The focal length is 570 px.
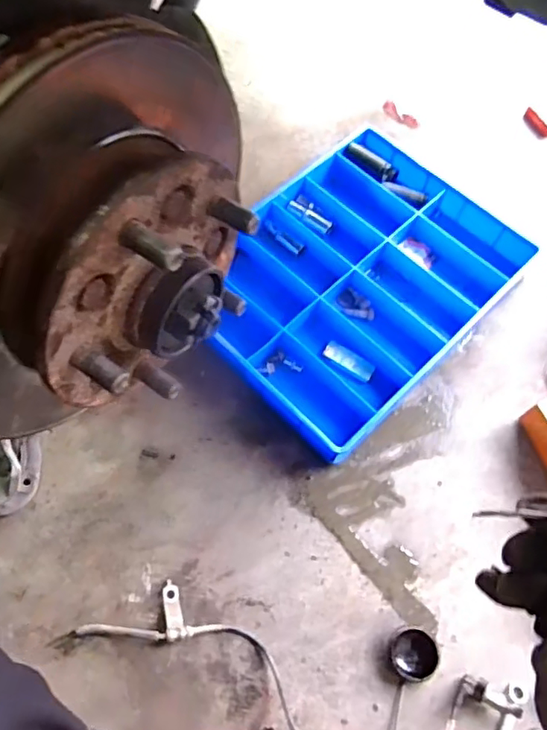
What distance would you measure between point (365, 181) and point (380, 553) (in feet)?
1.80

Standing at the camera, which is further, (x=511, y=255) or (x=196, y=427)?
(x=511, y=255)

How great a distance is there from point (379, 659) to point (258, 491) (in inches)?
9.34

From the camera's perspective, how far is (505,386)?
0.80 metres

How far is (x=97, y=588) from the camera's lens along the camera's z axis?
2.230ft

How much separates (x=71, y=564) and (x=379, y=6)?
1.21 metres

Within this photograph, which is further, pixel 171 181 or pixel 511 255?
pixel 511 255

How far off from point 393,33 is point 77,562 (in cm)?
112.3

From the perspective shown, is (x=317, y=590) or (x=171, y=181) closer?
(x=171, y=181)

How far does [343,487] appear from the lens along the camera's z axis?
2.414ft

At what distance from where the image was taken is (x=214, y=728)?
0.63m

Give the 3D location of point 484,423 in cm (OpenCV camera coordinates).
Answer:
(28.6, 7.9, 77.9)

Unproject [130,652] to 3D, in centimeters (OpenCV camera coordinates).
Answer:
(-16.4, 32.9, 65.3)

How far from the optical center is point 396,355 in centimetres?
77.1

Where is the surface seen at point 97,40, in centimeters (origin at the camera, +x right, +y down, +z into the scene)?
(-7.6, -14.0, 24.1)

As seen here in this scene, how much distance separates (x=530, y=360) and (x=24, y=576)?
0.73 metres

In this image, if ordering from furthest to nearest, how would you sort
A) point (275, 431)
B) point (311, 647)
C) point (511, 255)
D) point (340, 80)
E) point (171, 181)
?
point (340, 80), point (511, 255), point (275, 431), point (311, 647), point (171, 181)

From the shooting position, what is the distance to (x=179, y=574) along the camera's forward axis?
2.271 feet

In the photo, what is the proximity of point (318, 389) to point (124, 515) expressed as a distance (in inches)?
11.75

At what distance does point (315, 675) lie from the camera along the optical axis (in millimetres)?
656

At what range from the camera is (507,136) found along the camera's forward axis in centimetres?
98.1

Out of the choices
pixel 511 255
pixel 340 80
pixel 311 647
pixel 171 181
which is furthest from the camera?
pixel 340 80

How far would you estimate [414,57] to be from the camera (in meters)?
1.08
